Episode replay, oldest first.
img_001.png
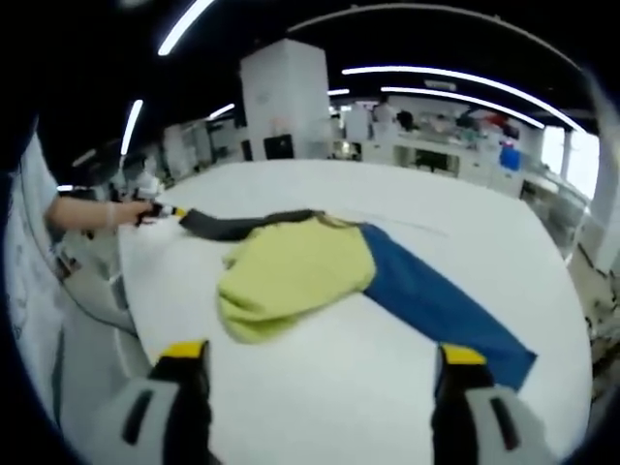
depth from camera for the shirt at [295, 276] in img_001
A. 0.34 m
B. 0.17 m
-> A. 0.34 m
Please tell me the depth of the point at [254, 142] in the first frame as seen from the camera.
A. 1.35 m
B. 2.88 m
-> B. 2.88 m
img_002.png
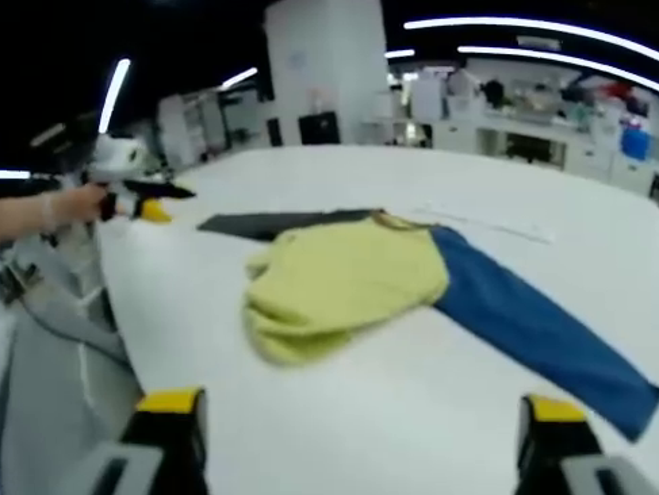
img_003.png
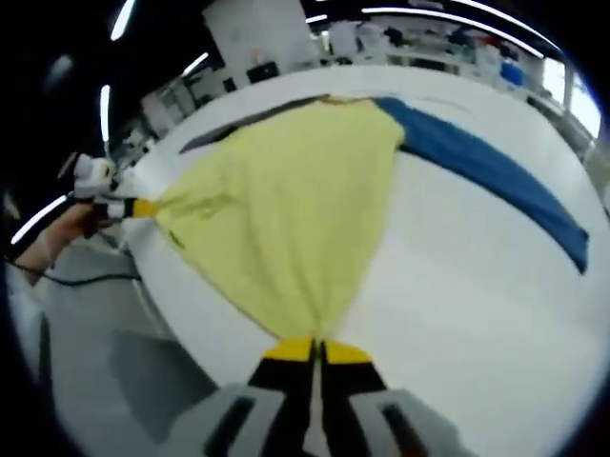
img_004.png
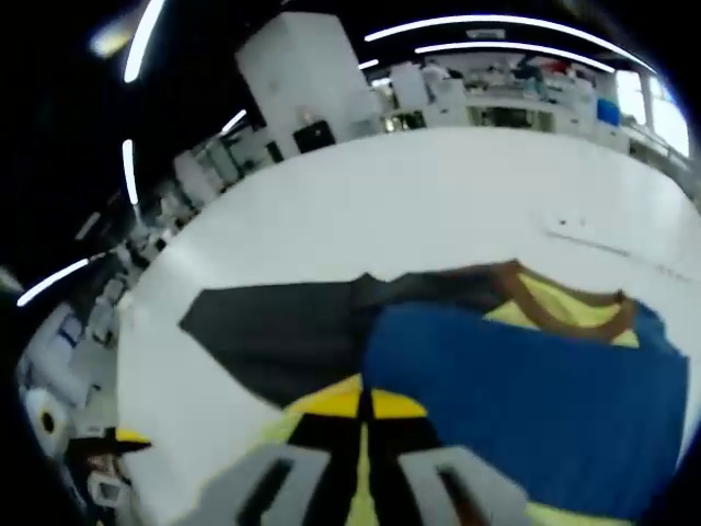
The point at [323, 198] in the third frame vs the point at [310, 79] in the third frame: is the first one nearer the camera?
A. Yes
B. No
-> A. Yes
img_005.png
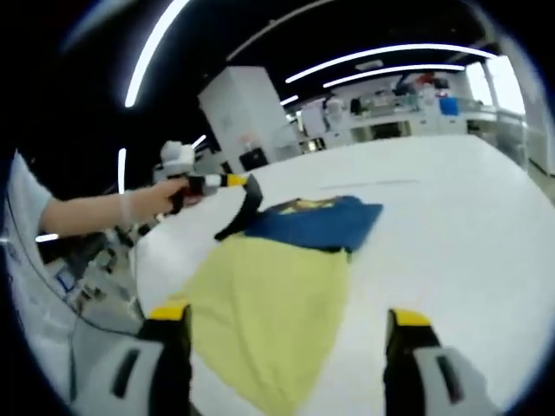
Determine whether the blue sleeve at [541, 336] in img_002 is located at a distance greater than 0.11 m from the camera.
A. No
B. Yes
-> B. Yes
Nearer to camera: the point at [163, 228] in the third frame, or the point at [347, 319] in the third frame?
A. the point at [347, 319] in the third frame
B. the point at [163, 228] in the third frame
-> A. the point at [347, 319] in the third frame
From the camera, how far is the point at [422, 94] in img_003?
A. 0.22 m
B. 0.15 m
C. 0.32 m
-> C. 0.32 m
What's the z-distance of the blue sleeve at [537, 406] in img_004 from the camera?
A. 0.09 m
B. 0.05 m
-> A. 0.09 m
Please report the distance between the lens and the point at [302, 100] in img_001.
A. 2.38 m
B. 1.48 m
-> A. 2.38 m
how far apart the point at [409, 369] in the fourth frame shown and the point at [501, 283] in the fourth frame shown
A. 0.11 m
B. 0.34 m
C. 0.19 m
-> A. 0.11 m
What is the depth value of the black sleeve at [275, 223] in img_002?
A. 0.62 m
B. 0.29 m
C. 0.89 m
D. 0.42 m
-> A. 0.62 m
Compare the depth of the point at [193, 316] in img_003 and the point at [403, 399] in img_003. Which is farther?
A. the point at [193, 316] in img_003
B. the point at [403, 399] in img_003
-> A. the point at [193, 316] in img_003
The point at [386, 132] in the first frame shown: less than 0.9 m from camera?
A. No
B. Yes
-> A. No
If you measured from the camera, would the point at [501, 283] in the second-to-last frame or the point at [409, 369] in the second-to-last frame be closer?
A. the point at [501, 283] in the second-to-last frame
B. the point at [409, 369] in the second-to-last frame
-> B. the point at [409, 369] in the second-to-last frame
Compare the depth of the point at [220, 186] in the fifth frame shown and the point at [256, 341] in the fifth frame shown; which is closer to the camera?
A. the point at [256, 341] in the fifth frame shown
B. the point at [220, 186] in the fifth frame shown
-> A. the point at [256, 341] in the fifth frame shown
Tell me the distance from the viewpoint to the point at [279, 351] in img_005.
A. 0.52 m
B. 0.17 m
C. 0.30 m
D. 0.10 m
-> B. 0.17 m
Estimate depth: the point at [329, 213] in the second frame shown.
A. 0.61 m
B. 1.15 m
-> A. 0.61 m
